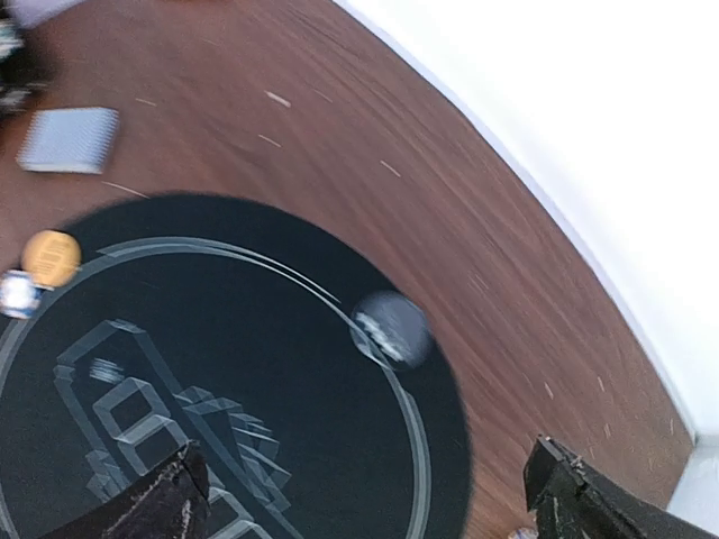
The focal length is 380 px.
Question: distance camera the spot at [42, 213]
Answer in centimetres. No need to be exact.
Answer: 26 cm.

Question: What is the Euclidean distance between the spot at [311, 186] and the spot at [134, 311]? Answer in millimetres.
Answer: 190 mm.

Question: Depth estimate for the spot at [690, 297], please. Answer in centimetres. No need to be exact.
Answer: 33 cm.

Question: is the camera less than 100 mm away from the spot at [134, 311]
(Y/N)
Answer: N.

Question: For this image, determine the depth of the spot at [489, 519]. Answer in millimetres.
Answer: 292 mm.

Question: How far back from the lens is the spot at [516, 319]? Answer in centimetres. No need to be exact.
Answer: 36 cm.

